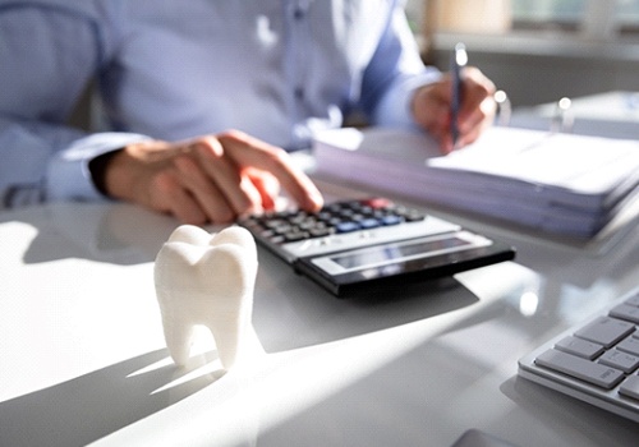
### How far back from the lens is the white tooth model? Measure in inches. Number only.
19.1

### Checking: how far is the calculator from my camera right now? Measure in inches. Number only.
24.3

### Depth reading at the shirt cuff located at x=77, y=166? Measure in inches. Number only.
31.1

